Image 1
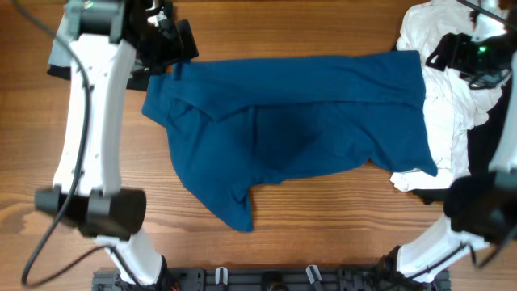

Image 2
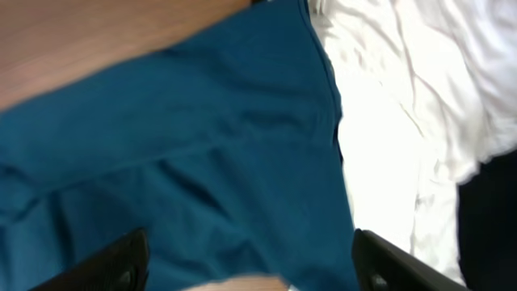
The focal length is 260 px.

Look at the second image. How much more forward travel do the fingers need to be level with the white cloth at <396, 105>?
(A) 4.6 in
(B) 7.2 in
(B)
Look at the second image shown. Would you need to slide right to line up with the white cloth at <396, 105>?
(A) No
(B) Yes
(B)
